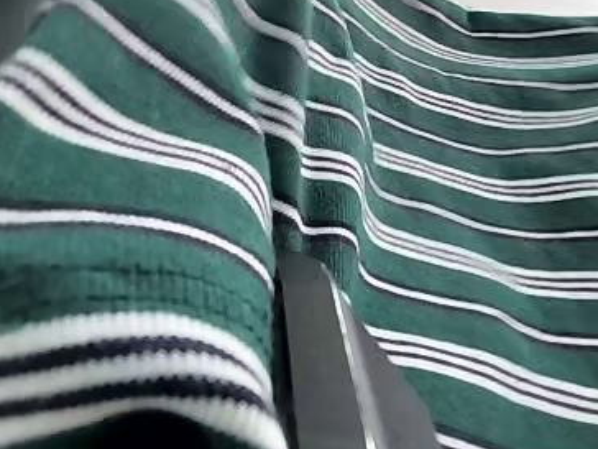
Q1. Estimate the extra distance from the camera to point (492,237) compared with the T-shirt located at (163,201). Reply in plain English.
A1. Close to 8 centimetres.

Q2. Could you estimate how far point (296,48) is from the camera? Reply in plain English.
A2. About 11 centimetres.

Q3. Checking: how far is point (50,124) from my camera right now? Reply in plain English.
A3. Point (50,124) sits about 6 centimetres away.

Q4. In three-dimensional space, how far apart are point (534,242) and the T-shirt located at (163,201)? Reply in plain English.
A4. I'd say 12 centimetres.

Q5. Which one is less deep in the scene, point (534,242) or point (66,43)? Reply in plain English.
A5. Point (66,43), I think.

